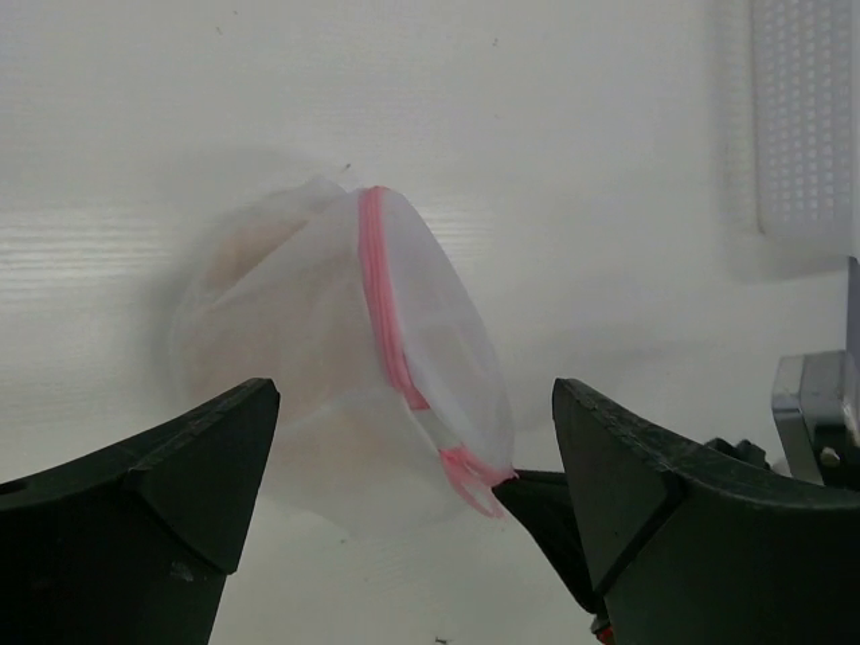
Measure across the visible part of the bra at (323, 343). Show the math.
Physical size ≈ 24.0 cm
Edge pixels: (258, 201), (407, 527)
Size in pixels = √((407 - 258)² + (527 - 201)²) = 358 px
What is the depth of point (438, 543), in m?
0.384
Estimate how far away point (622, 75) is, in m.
0.419
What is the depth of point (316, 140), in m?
0.320
